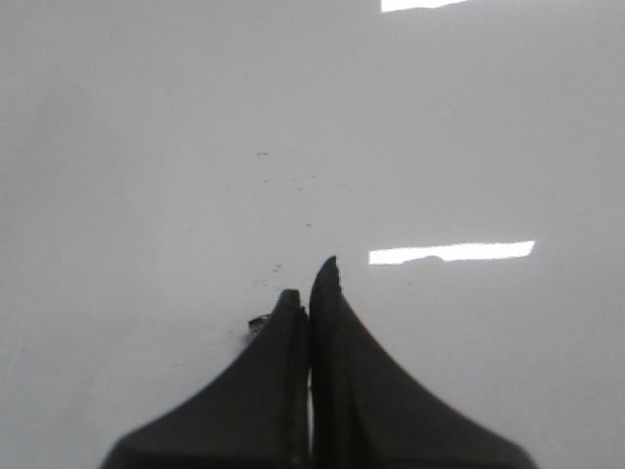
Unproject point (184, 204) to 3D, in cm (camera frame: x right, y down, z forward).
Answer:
(-10.4, -0.7, 38.5)

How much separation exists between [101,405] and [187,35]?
1.010 ft

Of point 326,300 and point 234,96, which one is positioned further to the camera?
point 234,96

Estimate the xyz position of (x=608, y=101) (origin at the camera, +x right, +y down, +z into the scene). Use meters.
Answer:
(0.231, -0.087, 0.377)

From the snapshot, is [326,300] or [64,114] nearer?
[326,300]

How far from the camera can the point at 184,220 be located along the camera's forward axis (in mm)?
383

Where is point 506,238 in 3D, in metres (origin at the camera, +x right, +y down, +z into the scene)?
(0.147, 0.020, 0.367)

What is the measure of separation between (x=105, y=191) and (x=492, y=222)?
0.308 metres

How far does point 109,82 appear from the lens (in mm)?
411

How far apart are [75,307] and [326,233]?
0.672 ft

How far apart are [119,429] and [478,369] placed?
270 millimetres

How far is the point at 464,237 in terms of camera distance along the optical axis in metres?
0.369

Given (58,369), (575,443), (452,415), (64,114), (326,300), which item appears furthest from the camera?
(64,114)

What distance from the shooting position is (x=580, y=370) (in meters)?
0.351

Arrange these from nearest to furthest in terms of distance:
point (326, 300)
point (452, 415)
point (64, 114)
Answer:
point (452, 415), point (326, 300), point (64, 114)

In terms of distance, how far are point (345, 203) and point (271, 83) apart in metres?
0.120

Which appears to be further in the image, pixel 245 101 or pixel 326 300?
pixel 245 101

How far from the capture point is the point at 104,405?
0.365 m

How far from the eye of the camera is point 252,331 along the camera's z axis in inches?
14.21

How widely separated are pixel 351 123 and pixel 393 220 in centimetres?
8.6

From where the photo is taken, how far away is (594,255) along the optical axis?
14.20 inches

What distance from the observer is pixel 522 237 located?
36.6 centimetres

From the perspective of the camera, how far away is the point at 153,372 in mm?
366
